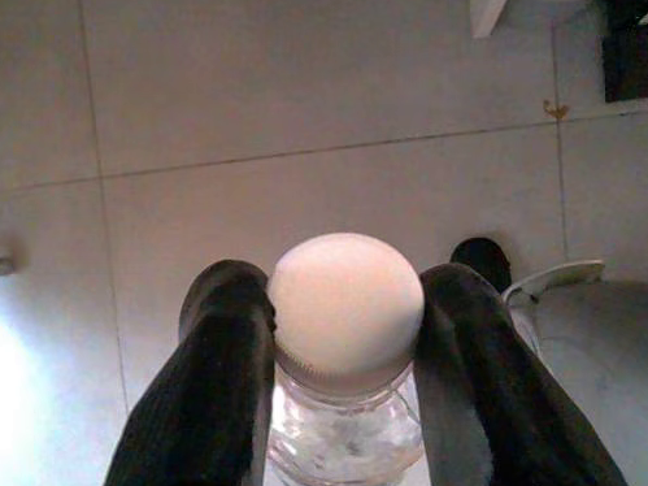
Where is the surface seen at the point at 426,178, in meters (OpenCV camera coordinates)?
(0.119, -0.075, 0.620)

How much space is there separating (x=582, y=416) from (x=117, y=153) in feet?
2.26

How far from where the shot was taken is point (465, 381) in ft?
0.23

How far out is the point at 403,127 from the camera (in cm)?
61.9

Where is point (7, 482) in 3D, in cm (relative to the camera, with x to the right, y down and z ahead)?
(-46.0, 34.8, 73.0)

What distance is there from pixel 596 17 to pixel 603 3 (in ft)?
0.05

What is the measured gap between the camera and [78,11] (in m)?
0.67

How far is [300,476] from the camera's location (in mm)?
117

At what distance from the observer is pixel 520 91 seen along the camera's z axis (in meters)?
0.60

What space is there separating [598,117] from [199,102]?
0.46 metres

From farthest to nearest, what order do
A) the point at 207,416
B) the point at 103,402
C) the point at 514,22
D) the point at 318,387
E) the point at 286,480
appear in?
the point at 103,402
the point at 514,22
the point at 286,480
the point at 318,387
the point at 207,416

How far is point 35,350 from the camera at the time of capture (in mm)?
708

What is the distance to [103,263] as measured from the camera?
0.68 meters

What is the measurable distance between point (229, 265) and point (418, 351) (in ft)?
0.12

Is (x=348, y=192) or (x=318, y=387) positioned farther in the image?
(x=348, y=192)

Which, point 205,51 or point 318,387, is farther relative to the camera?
point 205,51

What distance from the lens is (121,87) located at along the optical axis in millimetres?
666

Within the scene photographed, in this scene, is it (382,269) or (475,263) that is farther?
(475,263)

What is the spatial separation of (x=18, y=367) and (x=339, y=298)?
77.8cm

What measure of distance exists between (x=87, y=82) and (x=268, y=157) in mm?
260

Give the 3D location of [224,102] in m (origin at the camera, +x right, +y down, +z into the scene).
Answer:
(-0.123, -0.172, 0.646)

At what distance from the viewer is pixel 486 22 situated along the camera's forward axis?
0.56 m

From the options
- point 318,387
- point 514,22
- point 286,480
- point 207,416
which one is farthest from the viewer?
point 514,22
